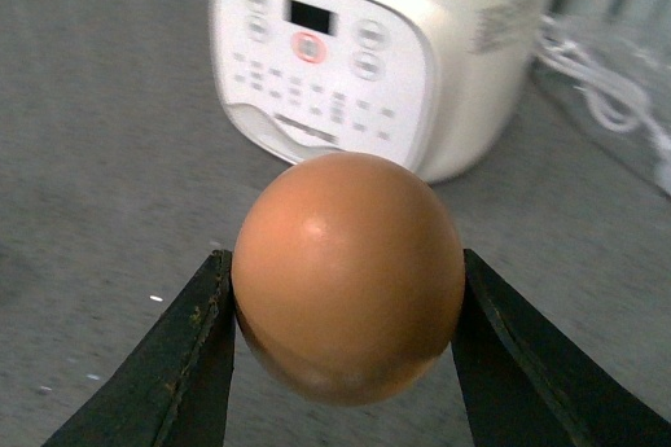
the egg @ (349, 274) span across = 1.5 inches
